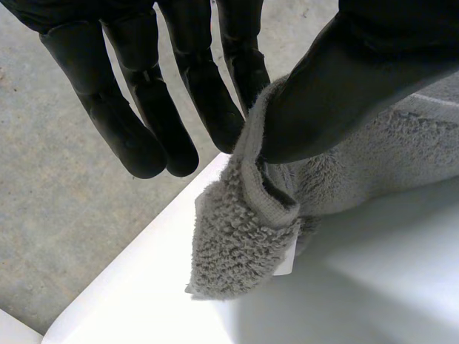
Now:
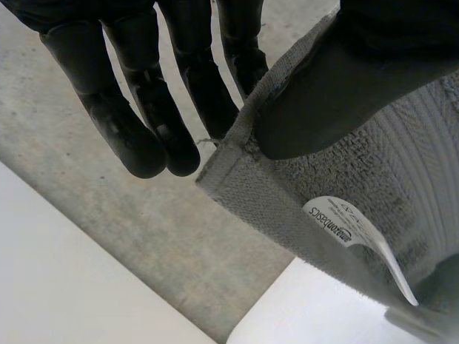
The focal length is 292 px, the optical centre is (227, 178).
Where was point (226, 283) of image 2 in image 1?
[54, 262]
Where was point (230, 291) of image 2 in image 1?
[60, 271]
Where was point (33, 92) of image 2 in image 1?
out of view
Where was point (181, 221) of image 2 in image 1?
out of view
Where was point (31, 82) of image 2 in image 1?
out of view
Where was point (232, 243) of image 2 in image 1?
[65, 215]
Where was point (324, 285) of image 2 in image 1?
[149, 258]
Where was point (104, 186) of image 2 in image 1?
out of view
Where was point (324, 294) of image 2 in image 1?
[145, 268]
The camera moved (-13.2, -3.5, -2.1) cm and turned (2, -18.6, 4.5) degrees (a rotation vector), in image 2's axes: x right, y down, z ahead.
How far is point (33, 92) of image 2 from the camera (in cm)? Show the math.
Match in image 1: out of view, so can't triangulate
Estimated depth ≈ 65.1 cm
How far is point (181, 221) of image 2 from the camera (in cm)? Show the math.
Match in image 1: out of view, so can't triangulate
Estimated depth ≈ 68.4 cm
